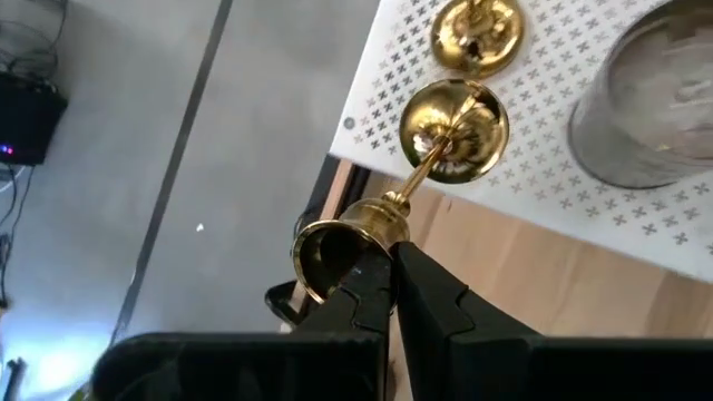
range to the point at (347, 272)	12 cm
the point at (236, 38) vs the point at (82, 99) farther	The point at (82, 99)
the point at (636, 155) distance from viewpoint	17 cm
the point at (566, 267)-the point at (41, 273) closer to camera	The point at (566, 267)
